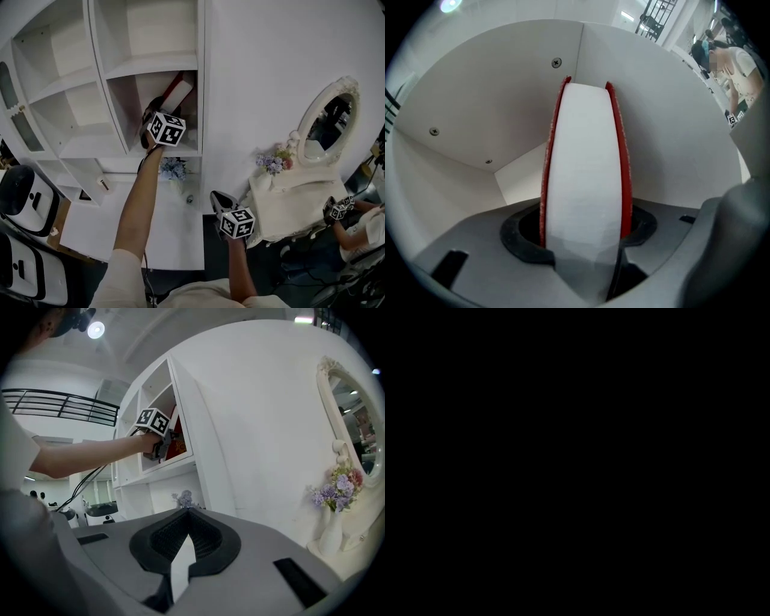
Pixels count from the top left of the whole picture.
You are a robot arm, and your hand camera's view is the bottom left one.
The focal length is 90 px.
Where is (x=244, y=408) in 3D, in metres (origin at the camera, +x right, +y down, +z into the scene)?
(0.250, -0.247, 0.354)

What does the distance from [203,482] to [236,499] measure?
266mm

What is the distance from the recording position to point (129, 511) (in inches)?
22.65

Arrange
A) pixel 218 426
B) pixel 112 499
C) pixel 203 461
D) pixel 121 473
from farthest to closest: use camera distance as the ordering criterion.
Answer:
pixel 112 499, pixel 121 473, pixel 218 426, pixel 203 461

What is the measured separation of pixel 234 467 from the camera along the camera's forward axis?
1.241ft

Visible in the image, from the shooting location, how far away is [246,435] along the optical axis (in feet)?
1.162

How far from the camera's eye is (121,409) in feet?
5.847

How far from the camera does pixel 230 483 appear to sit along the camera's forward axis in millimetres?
383

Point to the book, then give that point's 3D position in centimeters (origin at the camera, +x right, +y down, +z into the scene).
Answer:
(177, 442), at (-5.9, -7.6, 36.5)

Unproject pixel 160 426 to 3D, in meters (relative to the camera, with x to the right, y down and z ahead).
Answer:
(-0.092, -0.105, 0.251)

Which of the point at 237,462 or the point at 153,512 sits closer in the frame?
the point at 237,462

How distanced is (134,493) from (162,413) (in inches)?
27.03

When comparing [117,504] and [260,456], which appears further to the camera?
[117,504]

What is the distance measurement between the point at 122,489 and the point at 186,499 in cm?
57.8

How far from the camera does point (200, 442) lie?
234 mm

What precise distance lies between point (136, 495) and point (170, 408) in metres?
0.696

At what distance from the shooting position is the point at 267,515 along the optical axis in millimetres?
281

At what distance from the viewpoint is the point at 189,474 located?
51.3 cm
